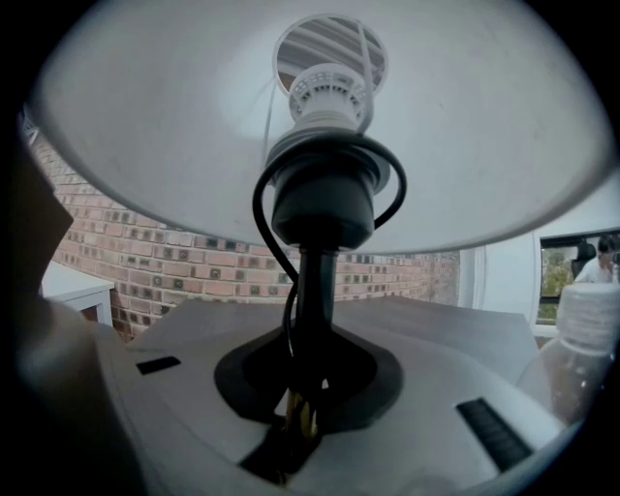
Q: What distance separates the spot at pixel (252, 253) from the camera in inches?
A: 23.2 inches
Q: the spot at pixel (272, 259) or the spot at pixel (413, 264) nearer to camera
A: the spot at pixel (272, 259)
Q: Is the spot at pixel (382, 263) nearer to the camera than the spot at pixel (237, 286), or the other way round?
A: the spot at pixel (237, 286)
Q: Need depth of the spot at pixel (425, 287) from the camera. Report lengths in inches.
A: 45.9 inches
